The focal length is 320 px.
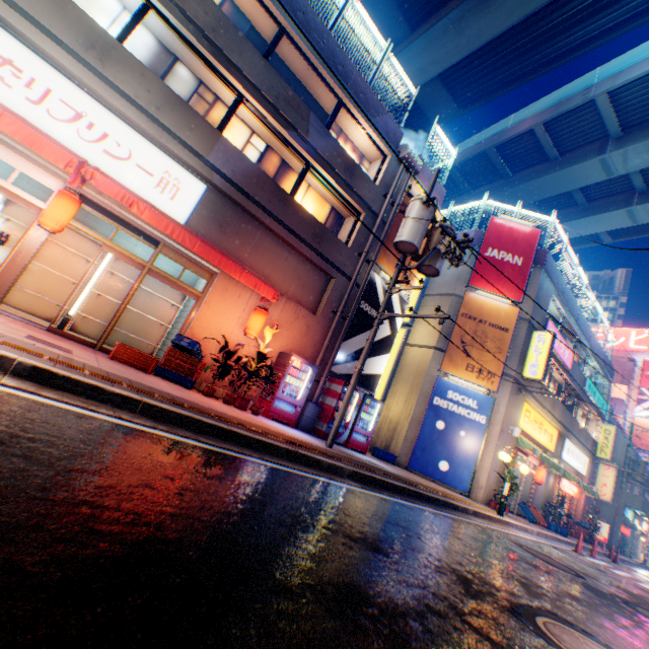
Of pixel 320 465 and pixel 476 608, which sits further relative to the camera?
pixel 320 465

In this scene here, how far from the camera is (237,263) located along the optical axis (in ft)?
30.6

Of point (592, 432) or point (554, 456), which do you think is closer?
point (554, 456)

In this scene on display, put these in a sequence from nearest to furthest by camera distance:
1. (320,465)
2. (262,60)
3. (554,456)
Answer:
(320,465), (262,60), (554,456)

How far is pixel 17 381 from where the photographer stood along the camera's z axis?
11.3 feet

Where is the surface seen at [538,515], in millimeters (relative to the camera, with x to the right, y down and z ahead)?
(11401, 10161, 17250)

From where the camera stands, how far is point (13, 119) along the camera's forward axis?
6.04 m

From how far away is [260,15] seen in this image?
10.5m

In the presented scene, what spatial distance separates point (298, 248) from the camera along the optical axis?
36.1 ft

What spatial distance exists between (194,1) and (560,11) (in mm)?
21181

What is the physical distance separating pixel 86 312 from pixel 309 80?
10.9m

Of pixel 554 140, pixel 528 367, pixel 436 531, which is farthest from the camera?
pixel 554 140

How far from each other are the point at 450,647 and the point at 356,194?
12.6 metres

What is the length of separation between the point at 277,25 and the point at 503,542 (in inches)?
629

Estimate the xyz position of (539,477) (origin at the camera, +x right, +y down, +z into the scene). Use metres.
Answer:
(11.62, 8.23, 17.50)

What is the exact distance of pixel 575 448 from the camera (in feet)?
70.1

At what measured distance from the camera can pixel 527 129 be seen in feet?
76.2

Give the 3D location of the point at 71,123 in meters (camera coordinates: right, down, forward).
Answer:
(-5.83, -4.64, 7.47)

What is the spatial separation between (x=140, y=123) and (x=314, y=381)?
8.98m

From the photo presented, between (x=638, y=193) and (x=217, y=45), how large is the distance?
30097mm

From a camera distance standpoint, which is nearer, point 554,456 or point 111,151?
point 111,151

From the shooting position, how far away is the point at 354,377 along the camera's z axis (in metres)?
9.48

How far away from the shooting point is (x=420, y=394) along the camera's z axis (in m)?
15.2
